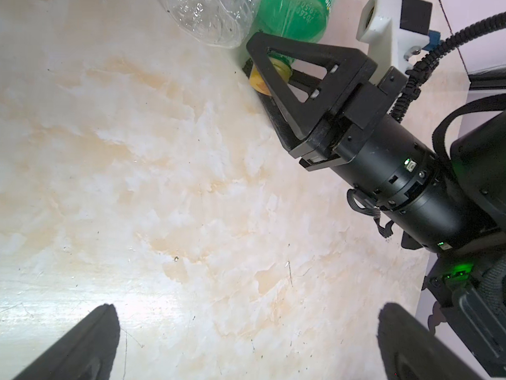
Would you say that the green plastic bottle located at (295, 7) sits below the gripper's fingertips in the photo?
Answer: No.
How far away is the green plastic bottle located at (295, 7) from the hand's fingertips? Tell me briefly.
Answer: The distance separating the green plastic bottle located at (295, 7) from the fingertips is 19.4 cm.
